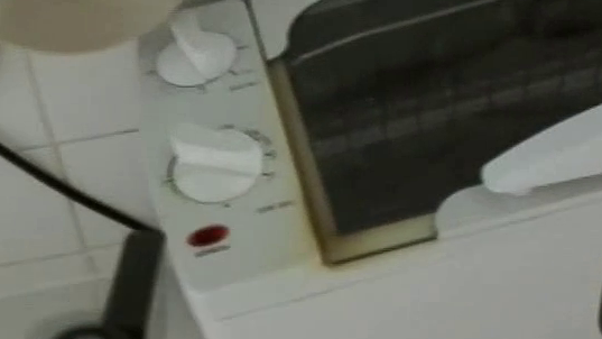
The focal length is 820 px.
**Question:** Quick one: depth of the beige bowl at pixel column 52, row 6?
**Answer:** Approximately 394 millimeters.

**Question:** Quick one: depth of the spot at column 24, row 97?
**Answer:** Approximately 482 millimeters.

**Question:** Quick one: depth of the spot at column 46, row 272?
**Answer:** Approximately 606 millimeters.

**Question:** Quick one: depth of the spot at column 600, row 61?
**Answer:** Approximately 487 millimeters.

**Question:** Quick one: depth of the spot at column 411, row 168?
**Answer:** Approximately 354 millimeters.

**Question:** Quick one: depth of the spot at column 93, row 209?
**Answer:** Approximately 558 millimeters.

